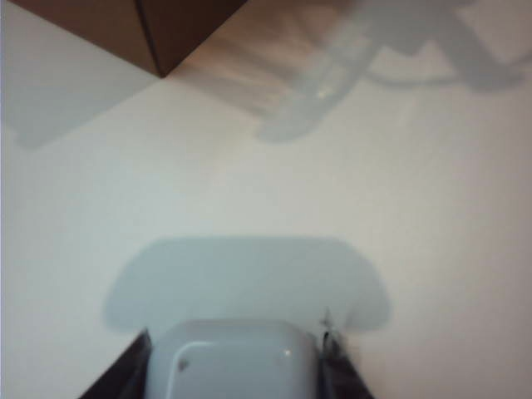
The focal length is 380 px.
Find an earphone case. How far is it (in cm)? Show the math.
Position in the image: (233, 358)
Opposite edges: (150, 359), (317, 359)
Apparent span = 317 - 150 = 167 px
Physical span ~ 3.8 cm
Distance = focal length * physical span / apparent span = 380 * 3.8 / 167 = 8.6 cm
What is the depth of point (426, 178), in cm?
13.7
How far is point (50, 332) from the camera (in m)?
0.112
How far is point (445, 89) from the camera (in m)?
0.157
